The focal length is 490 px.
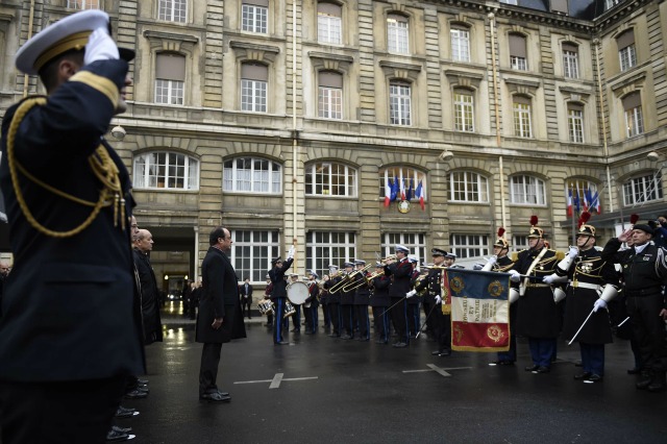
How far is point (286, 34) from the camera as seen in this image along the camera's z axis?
24250 millimetres

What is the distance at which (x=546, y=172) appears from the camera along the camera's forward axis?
90.0 feet

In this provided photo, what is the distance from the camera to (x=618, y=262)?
7512mm

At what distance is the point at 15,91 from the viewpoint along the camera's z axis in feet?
68.0

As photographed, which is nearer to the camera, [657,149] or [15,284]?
[15,284]

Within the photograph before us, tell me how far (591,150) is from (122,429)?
3024 centimetres

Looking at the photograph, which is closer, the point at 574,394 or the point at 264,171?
the point at 574,394

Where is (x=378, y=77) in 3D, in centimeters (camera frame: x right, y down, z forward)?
(233, -741, 2533)

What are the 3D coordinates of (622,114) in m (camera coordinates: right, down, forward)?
(16.74, -6.24, 28.55)

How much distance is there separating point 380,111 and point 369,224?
591cm

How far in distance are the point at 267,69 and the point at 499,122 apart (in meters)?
12.9

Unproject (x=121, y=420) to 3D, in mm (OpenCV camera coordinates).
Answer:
(-2316, 2168, 5387)

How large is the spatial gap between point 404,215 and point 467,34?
11.2 m

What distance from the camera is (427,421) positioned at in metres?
5.09

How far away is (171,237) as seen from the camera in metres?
26.0

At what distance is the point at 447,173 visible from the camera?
85.0ft

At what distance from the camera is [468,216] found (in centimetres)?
2605

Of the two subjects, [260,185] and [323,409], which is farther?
[260,185]

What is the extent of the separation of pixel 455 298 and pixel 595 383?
234cm

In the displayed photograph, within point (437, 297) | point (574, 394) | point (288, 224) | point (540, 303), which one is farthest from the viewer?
point (288, 224)

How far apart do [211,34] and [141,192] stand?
26.5ft

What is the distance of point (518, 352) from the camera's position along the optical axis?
34.9 feet

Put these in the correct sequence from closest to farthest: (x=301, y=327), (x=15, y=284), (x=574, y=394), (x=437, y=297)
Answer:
(x=15, y=284)
(x=574, y=394)
(x=437, y=297)
(x=301, y=327)
